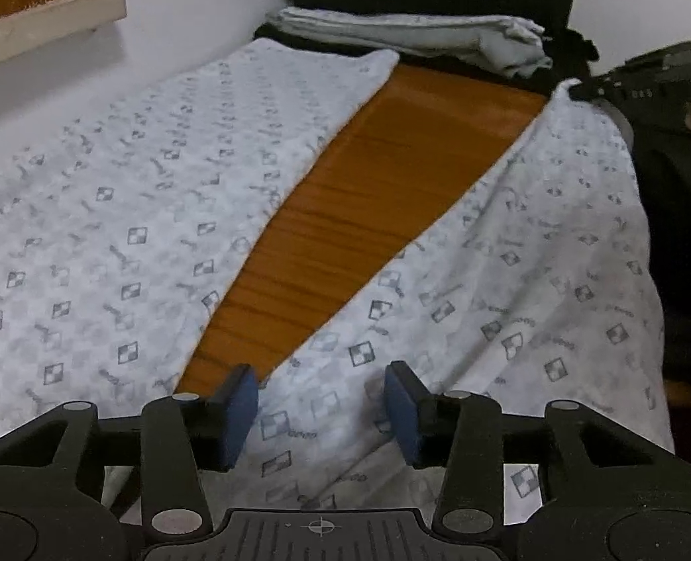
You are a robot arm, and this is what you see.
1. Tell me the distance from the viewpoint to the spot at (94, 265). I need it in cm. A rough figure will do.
22
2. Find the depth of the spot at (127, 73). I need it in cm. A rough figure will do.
39
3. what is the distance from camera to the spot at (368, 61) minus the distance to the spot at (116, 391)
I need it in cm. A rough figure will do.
31
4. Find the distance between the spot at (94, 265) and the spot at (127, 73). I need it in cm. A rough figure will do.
27
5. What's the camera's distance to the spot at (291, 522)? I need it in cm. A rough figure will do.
6
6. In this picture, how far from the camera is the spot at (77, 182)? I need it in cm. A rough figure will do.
27
